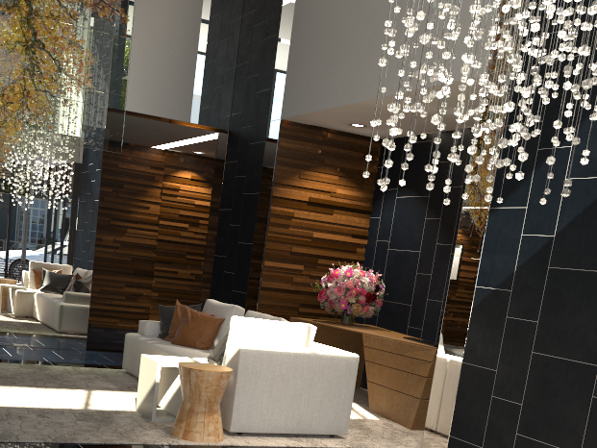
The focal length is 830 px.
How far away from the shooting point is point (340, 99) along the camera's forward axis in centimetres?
832

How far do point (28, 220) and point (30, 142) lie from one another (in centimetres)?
120

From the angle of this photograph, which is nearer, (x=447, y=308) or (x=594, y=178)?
(x=594, y=178)

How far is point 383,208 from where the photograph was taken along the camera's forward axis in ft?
32.0

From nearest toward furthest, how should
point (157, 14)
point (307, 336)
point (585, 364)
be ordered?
point (585, 364), point (307, 336), point (157, 14)

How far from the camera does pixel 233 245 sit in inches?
396

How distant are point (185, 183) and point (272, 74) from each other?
411 centimetres

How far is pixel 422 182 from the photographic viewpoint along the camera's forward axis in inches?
362

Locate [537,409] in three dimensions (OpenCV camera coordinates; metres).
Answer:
(1.58, 1.21, 5.48)

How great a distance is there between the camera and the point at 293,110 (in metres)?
9.14

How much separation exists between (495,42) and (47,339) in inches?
269

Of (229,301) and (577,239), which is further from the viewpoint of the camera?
(229,301)

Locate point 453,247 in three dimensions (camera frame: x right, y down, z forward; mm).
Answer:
(1525, 253, 8556)

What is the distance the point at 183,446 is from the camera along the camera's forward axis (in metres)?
5.43

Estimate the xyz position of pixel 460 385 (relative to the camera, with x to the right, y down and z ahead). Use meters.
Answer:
(1.20, 1.19, 6.17)

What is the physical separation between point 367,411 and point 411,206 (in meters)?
2.45

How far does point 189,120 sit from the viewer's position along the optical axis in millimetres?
10334

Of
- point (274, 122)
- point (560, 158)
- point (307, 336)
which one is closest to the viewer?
point (560, 158)

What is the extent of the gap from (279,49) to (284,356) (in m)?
4.49

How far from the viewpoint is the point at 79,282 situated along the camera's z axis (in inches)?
381

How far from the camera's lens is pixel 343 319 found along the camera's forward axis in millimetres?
8884

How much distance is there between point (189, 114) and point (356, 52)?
2800 mm

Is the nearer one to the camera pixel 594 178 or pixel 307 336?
pixel 594 178
